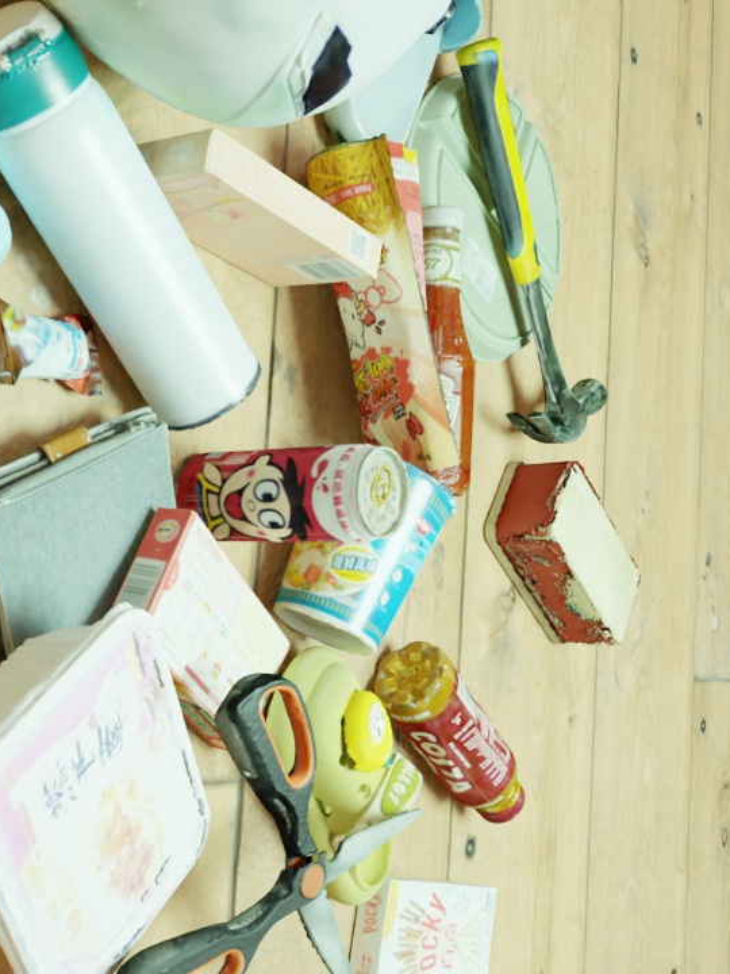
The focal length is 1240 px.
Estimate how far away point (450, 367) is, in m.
0.858
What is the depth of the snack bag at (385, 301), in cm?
80.5
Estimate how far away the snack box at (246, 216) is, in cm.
71.2
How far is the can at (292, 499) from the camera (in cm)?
69.7
